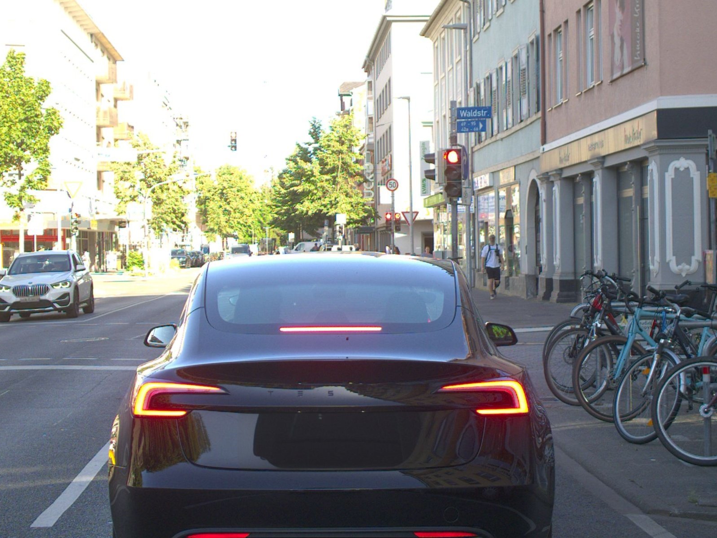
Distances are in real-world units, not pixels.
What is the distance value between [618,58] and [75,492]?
2468 centimetres

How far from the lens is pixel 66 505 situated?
892 centimetres

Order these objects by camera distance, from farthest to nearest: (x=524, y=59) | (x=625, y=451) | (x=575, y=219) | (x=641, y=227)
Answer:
1. (x=524, y=59)
2. (x=575, y=219)
3. (x=641, y=227)
4. (x=625, y=451)

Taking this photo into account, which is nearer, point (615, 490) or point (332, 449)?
point (332, 449)

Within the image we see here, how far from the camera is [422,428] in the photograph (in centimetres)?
576

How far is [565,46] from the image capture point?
39.0 meters

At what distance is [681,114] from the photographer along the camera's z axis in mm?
27233

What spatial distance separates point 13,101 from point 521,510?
132 feet

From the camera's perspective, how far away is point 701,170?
89.1 feet

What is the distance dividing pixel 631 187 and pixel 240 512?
1080 inches

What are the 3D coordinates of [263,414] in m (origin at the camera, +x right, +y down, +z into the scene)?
(-0.36, 0.54, 5.76)

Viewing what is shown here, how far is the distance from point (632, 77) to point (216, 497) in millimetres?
26066

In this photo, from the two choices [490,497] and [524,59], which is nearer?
[490,497]

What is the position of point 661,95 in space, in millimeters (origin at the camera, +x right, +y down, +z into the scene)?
(5576, -3162, 28351)

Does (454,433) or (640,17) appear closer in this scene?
(454,433)

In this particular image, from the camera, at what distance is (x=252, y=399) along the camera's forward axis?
5633 millimetres

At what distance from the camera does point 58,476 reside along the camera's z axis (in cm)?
1004

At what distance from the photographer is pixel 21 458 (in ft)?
35.9

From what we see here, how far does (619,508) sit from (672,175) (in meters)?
19.2

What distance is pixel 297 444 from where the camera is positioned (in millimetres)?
5733

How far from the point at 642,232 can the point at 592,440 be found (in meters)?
21.3

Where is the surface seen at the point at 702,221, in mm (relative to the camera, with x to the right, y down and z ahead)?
(6055, -836, 27138)

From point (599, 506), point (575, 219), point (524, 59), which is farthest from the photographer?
point (524, 59)
